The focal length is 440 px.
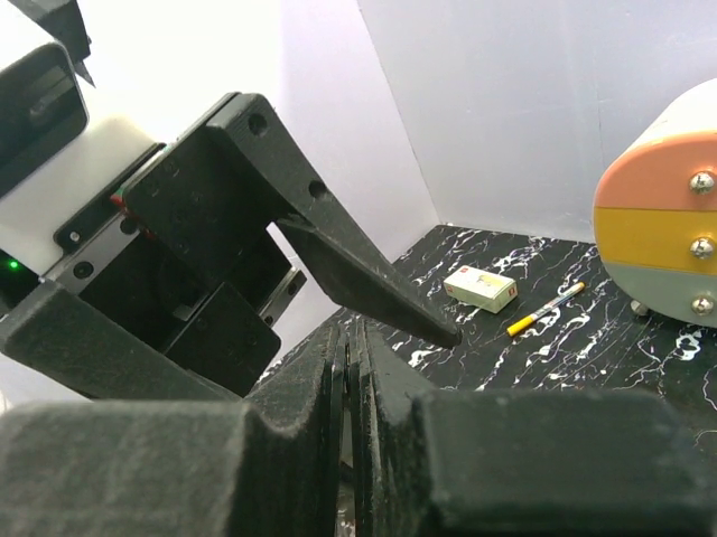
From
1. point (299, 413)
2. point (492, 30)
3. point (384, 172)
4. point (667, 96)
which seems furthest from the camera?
point (384, 172)

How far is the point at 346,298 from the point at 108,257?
0.09 metres

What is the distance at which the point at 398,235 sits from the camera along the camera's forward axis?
100.3cm

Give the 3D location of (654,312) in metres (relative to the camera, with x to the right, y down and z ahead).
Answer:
(0.388, 0.052, 0.572)

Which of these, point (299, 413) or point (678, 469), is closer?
point (678, 469)

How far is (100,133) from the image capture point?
0.468 ft

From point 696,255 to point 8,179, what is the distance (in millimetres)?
554

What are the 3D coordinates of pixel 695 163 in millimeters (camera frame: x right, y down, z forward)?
(319, -103, 414)

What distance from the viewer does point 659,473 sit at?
1.19 inches

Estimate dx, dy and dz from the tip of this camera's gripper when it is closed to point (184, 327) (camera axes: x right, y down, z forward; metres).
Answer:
(-0.057, 0.003, 0.013)

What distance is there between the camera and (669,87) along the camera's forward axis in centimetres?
55.6

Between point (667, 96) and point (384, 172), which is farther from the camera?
point (384, 172)

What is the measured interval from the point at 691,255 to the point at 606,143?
0.26 m

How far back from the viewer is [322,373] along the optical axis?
0.10 m

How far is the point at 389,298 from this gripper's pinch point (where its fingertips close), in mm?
29

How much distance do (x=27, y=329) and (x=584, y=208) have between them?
0.79 metres

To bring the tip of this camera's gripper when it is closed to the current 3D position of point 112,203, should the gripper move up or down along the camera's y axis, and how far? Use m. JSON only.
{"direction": "up", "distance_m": 0.040}

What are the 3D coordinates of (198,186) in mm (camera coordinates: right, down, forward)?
(-57, -31, 155)

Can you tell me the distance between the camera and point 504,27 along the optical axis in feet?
2.19

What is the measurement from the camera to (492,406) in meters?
0.03

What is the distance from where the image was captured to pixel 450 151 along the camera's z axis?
35.41 inches

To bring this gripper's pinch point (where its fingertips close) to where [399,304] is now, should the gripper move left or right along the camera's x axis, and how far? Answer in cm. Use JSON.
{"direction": "right", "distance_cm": 2.3}

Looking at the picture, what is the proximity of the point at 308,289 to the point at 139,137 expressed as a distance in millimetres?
758

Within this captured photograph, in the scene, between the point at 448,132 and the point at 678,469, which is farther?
the point at 448,132

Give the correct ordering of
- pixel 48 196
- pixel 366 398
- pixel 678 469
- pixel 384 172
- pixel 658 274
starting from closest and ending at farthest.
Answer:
pixel 678 469 → pixel 366 398 → pixel 48 196 → pixel 658 274 → pixel 384 172

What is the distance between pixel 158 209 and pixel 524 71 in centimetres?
69.6

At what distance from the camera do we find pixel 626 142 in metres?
0.63
